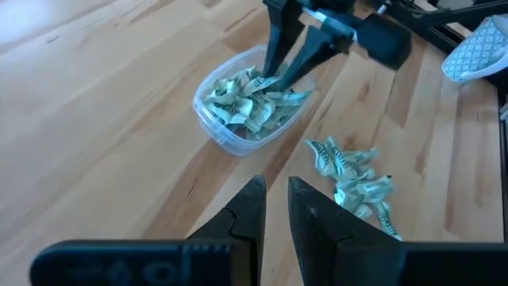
side-to-side offset of the packets at (279, 76) from fingertips
Right: 17 millimeters
What is the projected distance from the fingertips to the packets at (279, 76) along the approach direction?
About 209 millimeters
